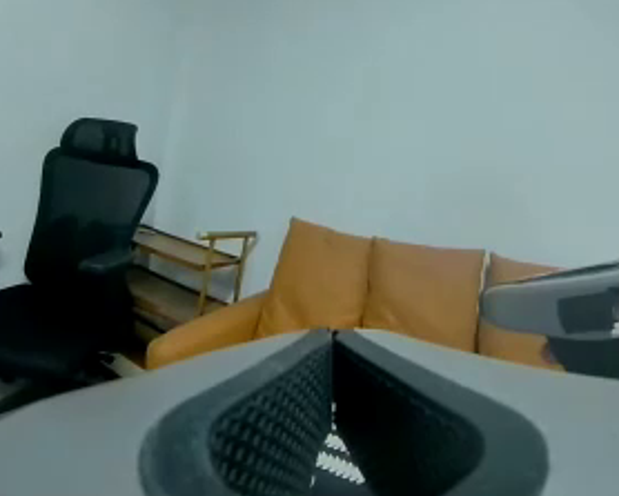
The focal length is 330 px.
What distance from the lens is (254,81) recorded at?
138.6 centimetres

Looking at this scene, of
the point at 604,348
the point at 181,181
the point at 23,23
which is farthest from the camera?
the point at 181,181

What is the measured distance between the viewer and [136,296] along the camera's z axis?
1339mm

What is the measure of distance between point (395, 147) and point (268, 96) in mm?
612

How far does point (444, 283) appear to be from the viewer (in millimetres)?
1085

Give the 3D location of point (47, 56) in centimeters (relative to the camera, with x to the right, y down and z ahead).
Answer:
(-103.8, -68.3, 98.1)

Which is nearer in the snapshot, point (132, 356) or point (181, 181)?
point (132, 356)

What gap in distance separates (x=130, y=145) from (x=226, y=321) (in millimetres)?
750

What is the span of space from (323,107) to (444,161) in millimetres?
531

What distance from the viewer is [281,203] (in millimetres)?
1408

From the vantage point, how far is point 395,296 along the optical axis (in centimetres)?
111.1

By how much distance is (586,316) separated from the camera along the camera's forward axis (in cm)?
13.6

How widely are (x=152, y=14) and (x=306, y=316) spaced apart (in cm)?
156.5

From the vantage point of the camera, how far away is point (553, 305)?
0.478 ft

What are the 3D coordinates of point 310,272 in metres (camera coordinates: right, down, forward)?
(0.004, 0.090, 1.246)

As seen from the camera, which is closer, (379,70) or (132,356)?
(379,70)

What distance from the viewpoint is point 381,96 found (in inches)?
47.13

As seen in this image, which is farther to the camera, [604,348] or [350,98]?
[350,98]

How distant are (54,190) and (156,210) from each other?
22.11 inches

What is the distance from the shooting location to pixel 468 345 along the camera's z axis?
3.420ft

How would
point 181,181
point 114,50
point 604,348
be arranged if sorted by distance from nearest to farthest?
point 604,348, point 114,50, point 181,181

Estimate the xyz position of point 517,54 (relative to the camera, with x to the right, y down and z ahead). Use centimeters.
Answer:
(78.7, -69.0, 98.6)

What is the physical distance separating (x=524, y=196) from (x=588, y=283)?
1132 millimetres
